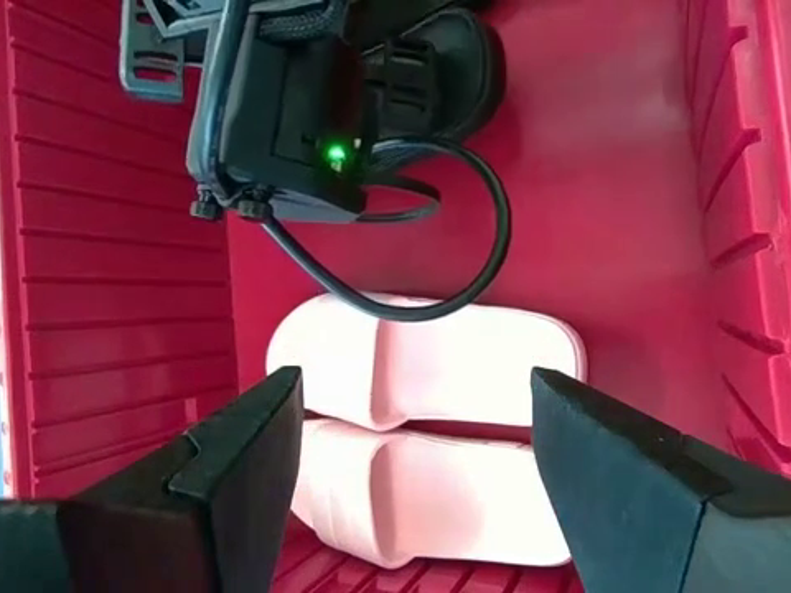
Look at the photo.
Question: How far does the arm still need to advance before the fingertips are even with the pink slide at (407, 494) in centimeters? Number only.
Answer: 17.0

